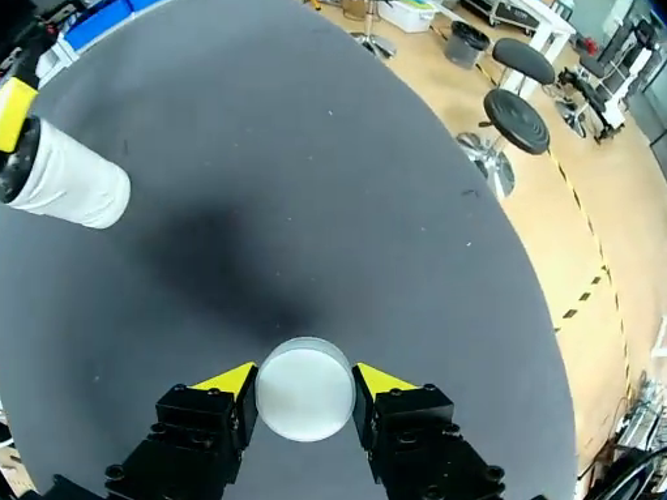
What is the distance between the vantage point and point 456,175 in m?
0.219

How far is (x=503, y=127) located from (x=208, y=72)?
0.998 m

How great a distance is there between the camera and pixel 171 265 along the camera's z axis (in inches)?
7.31

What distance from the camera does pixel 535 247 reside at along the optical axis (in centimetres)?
110.8

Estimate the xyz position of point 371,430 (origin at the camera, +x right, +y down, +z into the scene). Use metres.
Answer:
(0.014, 0.059, 0.076)

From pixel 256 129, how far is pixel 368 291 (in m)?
0.170

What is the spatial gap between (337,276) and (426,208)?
0.089m

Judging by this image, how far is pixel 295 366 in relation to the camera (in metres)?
0.086

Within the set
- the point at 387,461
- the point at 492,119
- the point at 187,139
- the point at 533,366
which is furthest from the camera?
the point at 492,119

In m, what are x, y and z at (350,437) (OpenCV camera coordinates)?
(0.015, 0.127, 0.155)

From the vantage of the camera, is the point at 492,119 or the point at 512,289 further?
the point at 492,119

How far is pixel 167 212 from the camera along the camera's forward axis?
19.9 centimetres

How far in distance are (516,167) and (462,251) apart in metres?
1.466

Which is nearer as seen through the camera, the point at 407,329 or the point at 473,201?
the point at 407,329

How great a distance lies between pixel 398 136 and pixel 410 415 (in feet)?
0.727

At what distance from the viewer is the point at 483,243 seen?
0.202 m

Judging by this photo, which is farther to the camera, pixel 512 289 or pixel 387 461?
pixel 512 289

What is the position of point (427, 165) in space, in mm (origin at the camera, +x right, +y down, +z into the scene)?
(82, -74, 220)

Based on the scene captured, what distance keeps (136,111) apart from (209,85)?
0.321ft

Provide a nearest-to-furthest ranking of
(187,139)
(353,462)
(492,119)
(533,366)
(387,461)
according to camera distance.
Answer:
1. (387,461)
2. (353,462)
3. (533,366)
4. (187,139)
5. (492,119)

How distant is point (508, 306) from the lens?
0.188 metres

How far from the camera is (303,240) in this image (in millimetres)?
196

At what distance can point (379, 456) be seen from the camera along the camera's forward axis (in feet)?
0.212
